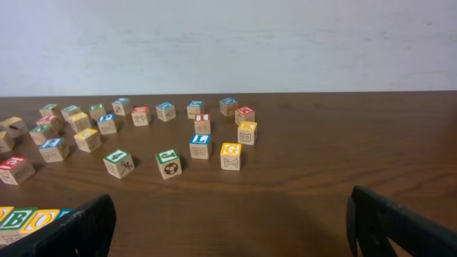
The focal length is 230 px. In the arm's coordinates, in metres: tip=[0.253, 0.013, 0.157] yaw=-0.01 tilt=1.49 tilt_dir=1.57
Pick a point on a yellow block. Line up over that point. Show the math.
Yellow block: at (230, 149)
Where the gripper would land: below the image
Offset right in the image ≈ 0.000 m
Offset up in the image ≈ 0.229 m
Image right, in the arm's axes = (cos(yaw), sin(yaw)) = (cos(-0.01), sin(-0.01)) = (1.000, -0.010)
Image up, in the arm's axes = (-sin(yaw), cos(yaw)) = (0.010, 1.000)
Move = offset right · image right + offset up · image up = 0.000 · (1.000, -0.010) + 0.229 · (0.010, 1.000) = (0.002, 0.229) m
Goal = tip + move = (0.253, 0.013) + (0.002, 0.229) = (0.255, 0.242) m
Length of the move = √(0.002² + 0.229²) = 0.229 m
Lined up to begin with (within 0.02 m)? 0.229 ≥ 0.02, so no
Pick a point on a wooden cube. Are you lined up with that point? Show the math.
Wooden cube: at (118, 160)
Where the gripper would land: below the image
Offset right in the image ≈ -0.169 m
Offset up in the image ≈ 0.209 m
Image right, in the arm's axes = (cos(yaw), sin(yaw)) = (cos(-0.01), sin(-0.01)) = (1.000, -0.010)
Image up, in the arm's axes = (-sin(yaw), cos(yaw)) = (0.010, 1.000)
Move = offset right · image right + offset up · image up = -0.169 · (1.000, -0.010) + 0.209 · (0.010, 1.000) = (-0.167, 0.211) m
Goal = tip + move = (0.253, 0.013) + (-0.167, 0.211) = (0.086, 0.224) m
Length of the move = √((-0.167)² + 0.211²) = 0.269 m
Lined up (within 0.02 m)? 0.269 ≥ 0.02, so no
